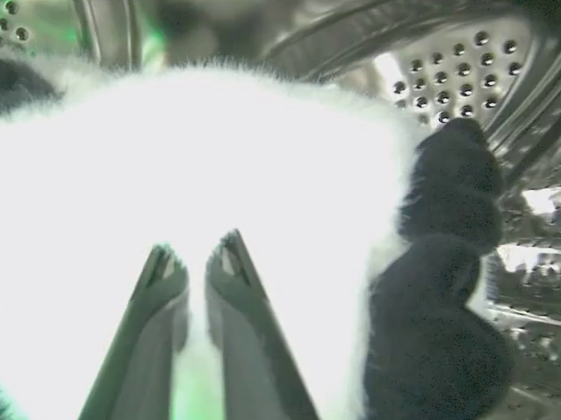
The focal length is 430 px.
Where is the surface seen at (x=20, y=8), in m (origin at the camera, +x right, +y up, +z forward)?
(-0.194, 0.152, 0.286)

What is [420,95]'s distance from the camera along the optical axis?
34.3 centimetres

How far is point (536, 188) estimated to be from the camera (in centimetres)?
32.1

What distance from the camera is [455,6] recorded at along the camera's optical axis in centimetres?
31.5

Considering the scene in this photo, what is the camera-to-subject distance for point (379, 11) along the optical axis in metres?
0.313

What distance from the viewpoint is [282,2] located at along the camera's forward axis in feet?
0.997

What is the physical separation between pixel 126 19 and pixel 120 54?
2.6 centimetres

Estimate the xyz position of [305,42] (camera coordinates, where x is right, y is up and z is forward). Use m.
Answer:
(0.017, 0.124, 0.320)

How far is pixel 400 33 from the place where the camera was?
322 mm

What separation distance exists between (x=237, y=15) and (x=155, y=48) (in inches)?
2.61

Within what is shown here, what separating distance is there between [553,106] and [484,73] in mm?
52

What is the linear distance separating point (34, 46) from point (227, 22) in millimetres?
149

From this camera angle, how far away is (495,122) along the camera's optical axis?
0.352m

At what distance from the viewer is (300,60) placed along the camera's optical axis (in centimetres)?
32.6

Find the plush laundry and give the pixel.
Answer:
(142, 201)
